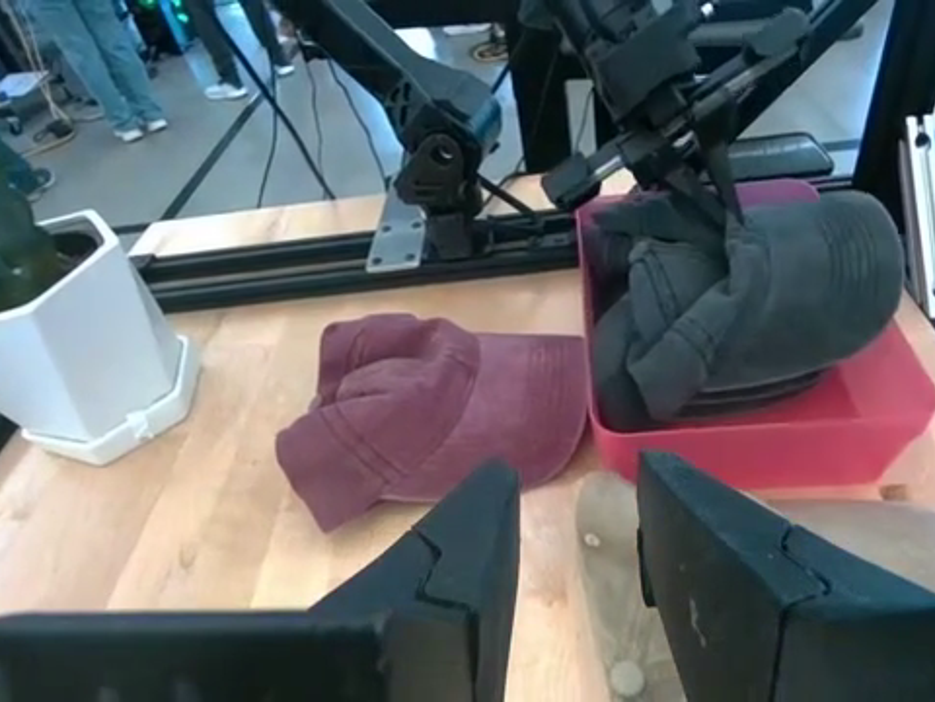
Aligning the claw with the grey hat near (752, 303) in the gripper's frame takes 13.2cm to the right and 4.3cm down.
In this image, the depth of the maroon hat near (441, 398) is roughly 41.1cm.
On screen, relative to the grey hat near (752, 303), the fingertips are lower.
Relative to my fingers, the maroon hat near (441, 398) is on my left.
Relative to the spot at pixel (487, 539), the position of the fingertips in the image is higher.
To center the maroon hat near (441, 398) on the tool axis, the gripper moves 5.8cm to the left and 11.0cm down.
